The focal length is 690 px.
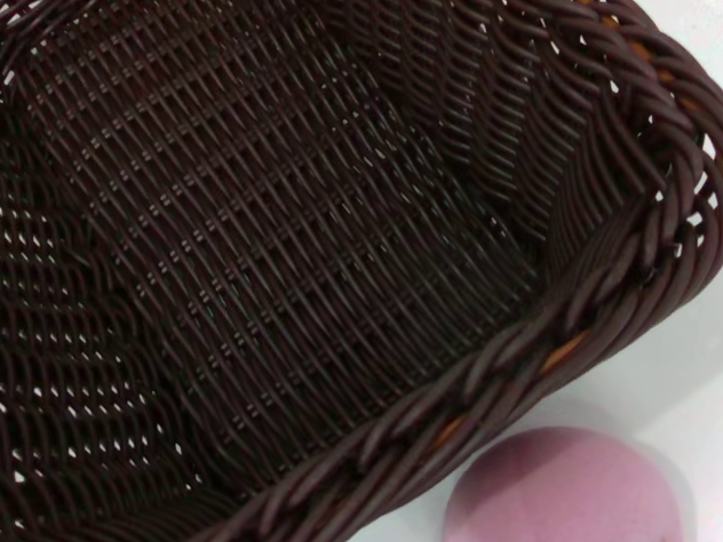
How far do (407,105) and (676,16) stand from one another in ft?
0.380

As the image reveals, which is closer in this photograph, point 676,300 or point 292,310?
point 676,300

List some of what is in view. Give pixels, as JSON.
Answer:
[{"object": "peach", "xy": [567, 493]}]

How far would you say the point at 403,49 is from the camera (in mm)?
251

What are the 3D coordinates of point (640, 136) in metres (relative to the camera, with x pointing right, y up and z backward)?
(0.066, 0.032, -0.164)

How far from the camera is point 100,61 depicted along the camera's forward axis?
307 millimetres

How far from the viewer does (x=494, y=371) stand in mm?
132

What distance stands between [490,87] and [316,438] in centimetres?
12.7

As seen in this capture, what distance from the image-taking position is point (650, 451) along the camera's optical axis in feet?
0.724

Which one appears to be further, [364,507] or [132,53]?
[132,53]

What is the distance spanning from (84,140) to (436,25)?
0.157m

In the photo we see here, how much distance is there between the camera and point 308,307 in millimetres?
251

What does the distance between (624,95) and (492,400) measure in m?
0.083

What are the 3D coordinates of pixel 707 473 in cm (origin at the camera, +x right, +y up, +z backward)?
(10.7, -6.3, -21.5)

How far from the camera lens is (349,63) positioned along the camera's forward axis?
28.7 centimetres

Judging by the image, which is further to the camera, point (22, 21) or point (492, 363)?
point (22, 21)

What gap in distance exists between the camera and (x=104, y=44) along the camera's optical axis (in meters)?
0.308

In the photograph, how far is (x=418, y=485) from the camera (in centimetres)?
12.9
